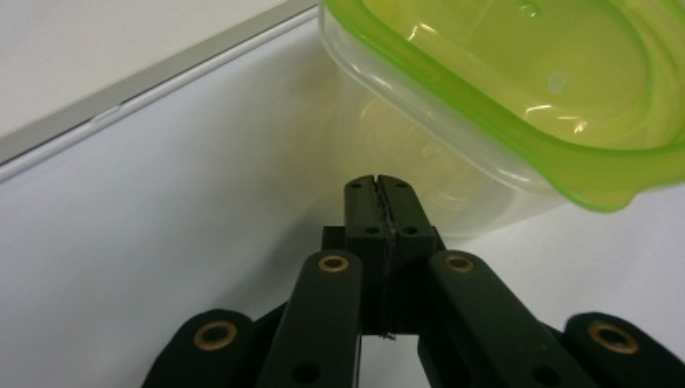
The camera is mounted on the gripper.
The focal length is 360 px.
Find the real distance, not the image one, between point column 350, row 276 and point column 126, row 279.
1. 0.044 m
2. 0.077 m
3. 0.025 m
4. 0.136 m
2. 0.077 m
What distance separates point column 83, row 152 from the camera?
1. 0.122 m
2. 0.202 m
1. 0.122 m
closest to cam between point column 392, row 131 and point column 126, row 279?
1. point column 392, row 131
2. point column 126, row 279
2. point column 126, row 279
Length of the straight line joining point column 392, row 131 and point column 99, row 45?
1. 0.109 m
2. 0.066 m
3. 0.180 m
1. 0.109 m
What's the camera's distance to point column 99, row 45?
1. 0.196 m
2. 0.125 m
2. 0.125 m
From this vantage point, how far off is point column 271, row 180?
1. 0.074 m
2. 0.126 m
2. 0.126 m
